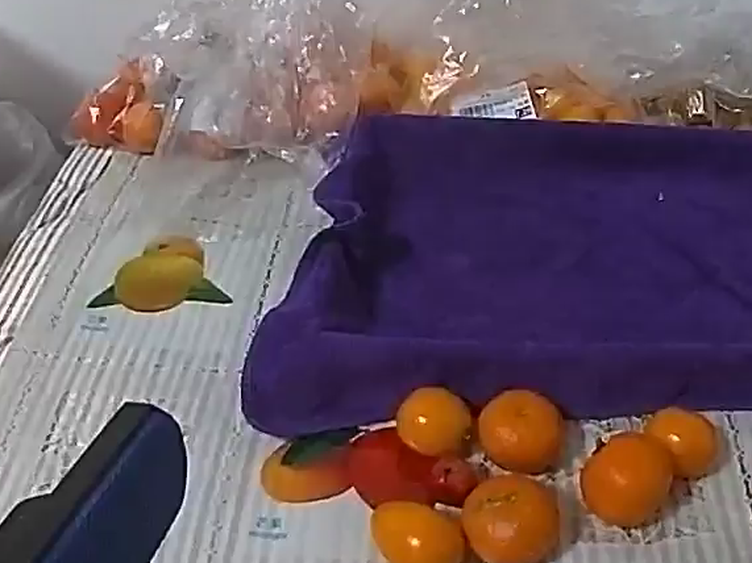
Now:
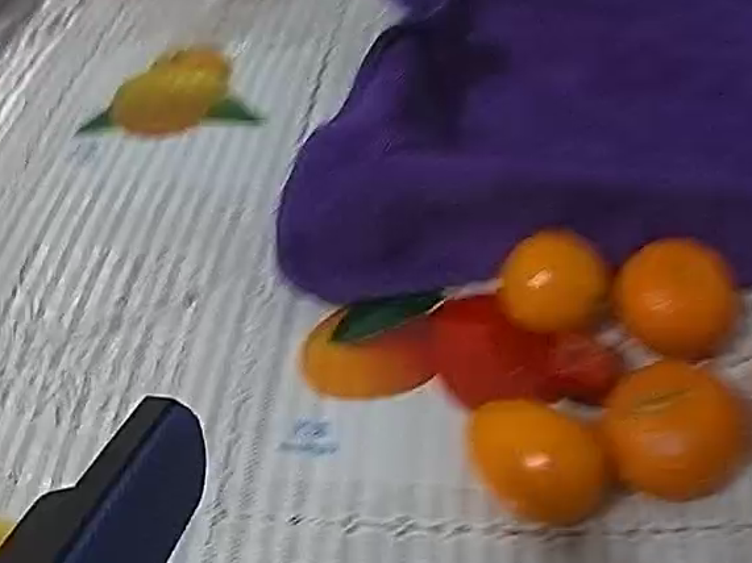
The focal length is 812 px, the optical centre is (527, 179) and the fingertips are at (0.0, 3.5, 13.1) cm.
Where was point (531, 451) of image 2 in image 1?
[412, 535]
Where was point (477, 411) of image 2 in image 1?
[376, 509]
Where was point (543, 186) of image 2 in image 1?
[426, 355]
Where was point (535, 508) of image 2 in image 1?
out of view
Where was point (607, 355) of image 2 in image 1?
[472, 471]
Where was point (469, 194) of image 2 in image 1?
[378, 361]
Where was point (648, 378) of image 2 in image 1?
[492, 485]
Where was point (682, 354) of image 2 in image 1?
[525, 469]
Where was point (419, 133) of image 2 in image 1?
[342, 315]
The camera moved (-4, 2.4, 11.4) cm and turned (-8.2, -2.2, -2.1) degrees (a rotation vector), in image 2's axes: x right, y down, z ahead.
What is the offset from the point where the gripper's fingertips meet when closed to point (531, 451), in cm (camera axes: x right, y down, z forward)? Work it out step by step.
Match in image 1: (412, 535)
Lens distortion: too large to triangulate
Depth: about 20.6 cm
Right of the camera: about 0.1 cm
Down from the camera: about 7.2 cm
Offset = (right, down, depth) - fingertips = (0.1, 7.2, 20.6) - (0.0, 3.5, 13.1) = (0.1, 3.7, 7.5) cm
Would the fingertips close on that exact spot? no
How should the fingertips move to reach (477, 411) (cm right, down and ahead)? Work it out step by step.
Match in image 1: (376, 509)
Lens distortion: too large to triangulate
Depth: about 22.1 cm
Right of the camera: about -1.4 cm
Down from the camera: about 6.5 cm
Offset = (right, down, depth) - fingertips = (-1.4, 6.5, 22.1) - (0.0, 3.5, 13.1) = (-1.4, 3.0, 9.0) cm
Would the fingertips close on that exact spot? no
